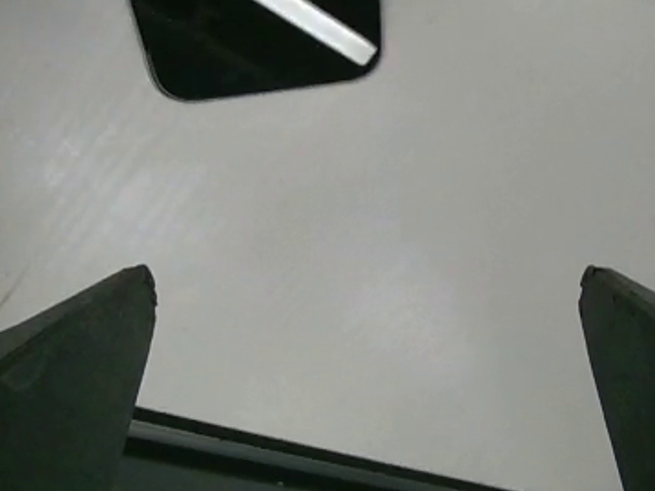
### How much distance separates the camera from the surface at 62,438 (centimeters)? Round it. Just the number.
11

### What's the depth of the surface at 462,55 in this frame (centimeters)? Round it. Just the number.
23

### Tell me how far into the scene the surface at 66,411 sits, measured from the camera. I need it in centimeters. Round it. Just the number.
11

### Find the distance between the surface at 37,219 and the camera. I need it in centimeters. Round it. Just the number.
25

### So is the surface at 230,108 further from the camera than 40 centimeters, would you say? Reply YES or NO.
NO

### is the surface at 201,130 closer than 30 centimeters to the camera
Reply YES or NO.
YES

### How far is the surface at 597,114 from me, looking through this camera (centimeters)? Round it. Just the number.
25

